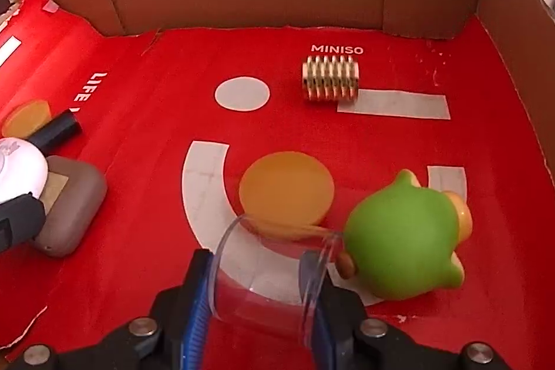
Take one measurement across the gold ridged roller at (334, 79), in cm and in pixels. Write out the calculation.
Actual size ≈ 3.1 cm
Endpoints: (301, 79), (359, 79)
Apparent size = 359 − 301 = 58 px
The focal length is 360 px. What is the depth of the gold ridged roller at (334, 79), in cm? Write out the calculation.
Depth = focal length × actual size / apparent size = 360 × 3.1 / 58 = 19.2 cm
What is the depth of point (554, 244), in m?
0.10
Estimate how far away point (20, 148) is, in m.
0.14
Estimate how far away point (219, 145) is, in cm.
18.3
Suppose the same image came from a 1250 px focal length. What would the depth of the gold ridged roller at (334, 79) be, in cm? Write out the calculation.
Depth = focal length × actual size / apparent size = 1250 × 3.1 / 58 = 66.8 cm
